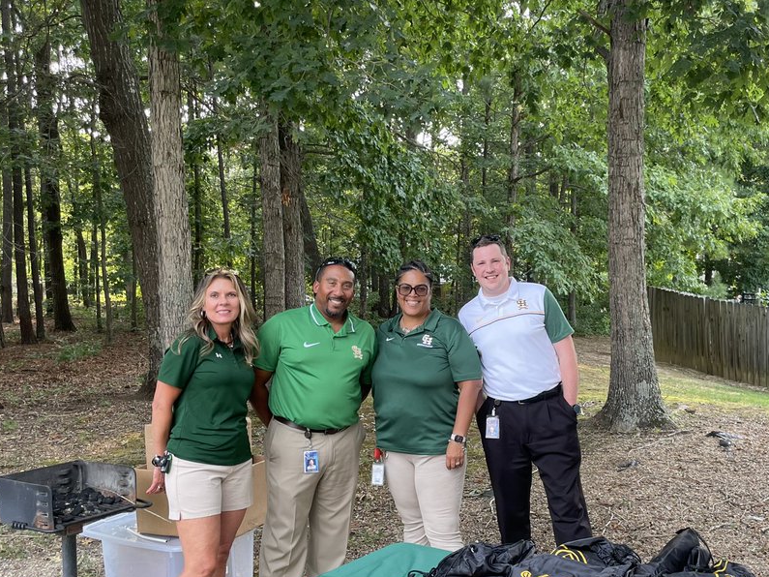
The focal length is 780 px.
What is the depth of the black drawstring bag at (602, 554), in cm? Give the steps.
Opposite edges: (552, 552), (637, 554)
Actual size ≈ 27.6 cm
Apparent size = √((637 - 552)² + (554 - 552)²) = 85 px
Distance = focal length · actual size / apparent size = 780 · 27.6 / 85 = 253.3 cm
